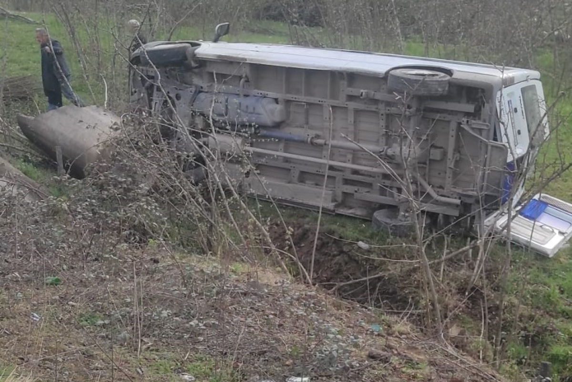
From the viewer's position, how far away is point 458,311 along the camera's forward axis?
664 centimetres

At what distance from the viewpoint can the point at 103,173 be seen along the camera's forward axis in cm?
745

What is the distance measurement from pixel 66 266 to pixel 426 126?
4228mm

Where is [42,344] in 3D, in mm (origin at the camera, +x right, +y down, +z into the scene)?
(-1486, 937, 4270)

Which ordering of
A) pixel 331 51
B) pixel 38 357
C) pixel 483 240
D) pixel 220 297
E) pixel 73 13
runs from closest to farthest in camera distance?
pixel 38 357 → pixel 220 297 → pixel 483 240 → pixel 331 51 → pixel 73 13

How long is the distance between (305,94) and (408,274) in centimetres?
249

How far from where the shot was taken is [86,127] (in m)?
8.88

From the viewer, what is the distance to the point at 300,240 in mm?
8289

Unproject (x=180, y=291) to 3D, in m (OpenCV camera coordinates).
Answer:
(-0.78, 0.74, 5.20)

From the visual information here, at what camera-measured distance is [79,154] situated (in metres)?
8.88

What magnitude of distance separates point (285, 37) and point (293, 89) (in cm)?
924

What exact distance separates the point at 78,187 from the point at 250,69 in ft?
8.39

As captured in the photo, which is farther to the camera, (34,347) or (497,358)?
(497,358)

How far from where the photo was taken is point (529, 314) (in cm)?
691

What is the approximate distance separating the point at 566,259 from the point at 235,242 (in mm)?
3787

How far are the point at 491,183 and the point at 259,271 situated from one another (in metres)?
2.87

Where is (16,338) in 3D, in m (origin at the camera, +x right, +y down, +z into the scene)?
(-1.68, 0.92, 4.36)

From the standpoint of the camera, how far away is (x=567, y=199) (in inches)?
380

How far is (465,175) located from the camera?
777 cm

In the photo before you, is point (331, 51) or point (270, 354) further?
point (331, 51)

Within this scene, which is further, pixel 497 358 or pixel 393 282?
pixel 393 282

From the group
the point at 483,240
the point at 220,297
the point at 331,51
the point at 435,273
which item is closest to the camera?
the point at 220,297

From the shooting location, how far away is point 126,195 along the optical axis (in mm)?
7152
